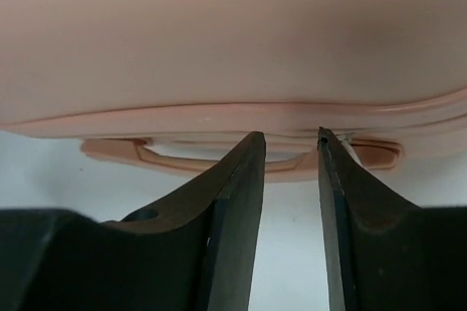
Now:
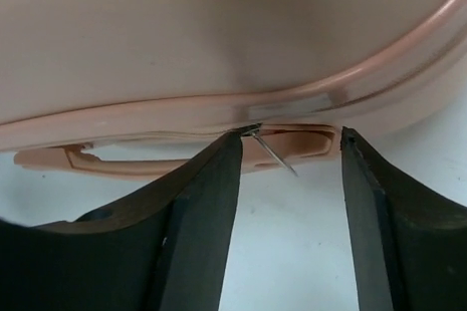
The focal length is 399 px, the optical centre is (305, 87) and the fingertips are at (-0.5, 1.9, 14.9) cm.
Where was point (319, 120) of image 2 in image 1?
[391, 137]
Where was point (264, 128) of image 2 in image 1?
[348, 138]
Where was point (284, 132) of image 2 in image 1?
[357, 146]
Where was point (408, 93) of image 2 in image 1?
out of view
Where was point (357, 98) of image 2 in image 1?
[430, 122]
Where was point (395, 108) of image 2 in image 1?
[452, 135]
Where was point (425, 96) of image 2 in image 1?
out of view
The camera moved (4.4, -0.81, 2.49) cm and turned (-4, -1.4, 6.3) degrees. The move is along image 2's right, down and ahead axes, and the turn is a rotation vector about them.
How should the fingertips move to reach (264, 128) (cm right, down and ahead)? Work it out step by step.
Match in image 1: (348, 138)
Lens distortion: small
With the camera's turn undone = (348, 138) rotated by (4, 1.4, -6.3) degrees = (361, 105)
Shift in x = 361 - 264 = 97 px
Pixels from centre = 361 - 305 = 56 px
Depth = (focal length * move right - pixels from centre * move ahead) / shift = (399 * 4.4 - 56 * 2.49) / 97 = (1755.6 - 139.44) / 97 = 1616.16 / 97 = 16.7 cm
Right of the camera = (x - centre x) * depth / focal length = (264 - 305) * 16.7 / 399 = -1.7 cm
Down from the camera = (y - centre y) * depth / focal length = (128 - 87) * 16.7 / 399 = 1.7 cm
Offset = (right, down, depth) - fingertips = (-1.7, 1.7, 16.7) - (-0.5, 1.9, 14.9) = (-1.2, -0.2, 1.8) cm
Between the fingers? maybe
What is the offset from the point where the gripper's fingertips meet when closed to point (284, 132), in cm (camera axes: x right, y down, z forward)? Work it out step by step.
Match in image 1: (357, 146)
Lens distortion: small
With the camera's turn undone = (357, 146) rotated by (4, 1.4, -6.3) degrees = (371, 111)
Shift in x = 371 - 284 = 87 px
Pixels from centre = 371 - 305 = 66 px
Depth = (focal length * move right - pixels from centre * move ahead) / shift = (399 * 4.4 - 66 * 2.49) / 87 = (1755.6 - 164.34) / 87 = 1591.26 / 87 = 18.3 cm
Right of the camera = (x - centre x) * depth / focal length = (284 - 305) * 18.3 / 399 = -1.0 cm
Down from the camera = (y - centre y) * depth / focal length = (132 - 87) * 18.3 / 399 = 2.1 cm
Offset = (right, down, depth) - fingertips = (-1.0, 2.1, 18.3) - (-0.5, 1.9, 14.9) = (-0.5, 0.2, 3.4) cm
Between the fingers? no
